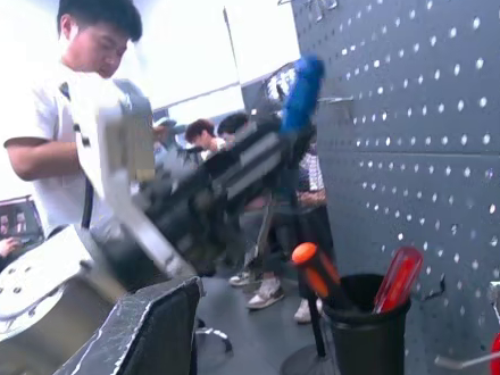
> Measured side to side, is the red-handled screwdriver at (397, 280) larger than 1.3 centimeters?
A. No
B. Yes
B
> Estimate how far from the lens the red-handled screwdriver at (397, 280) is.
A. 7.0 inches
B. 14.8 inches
B
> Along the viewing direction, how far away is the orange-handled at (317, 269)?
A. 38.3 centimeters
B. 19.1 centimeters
A
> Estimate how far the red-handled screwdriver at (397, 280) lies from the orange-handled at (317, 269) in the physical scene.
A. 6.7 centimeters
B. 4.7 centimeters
A
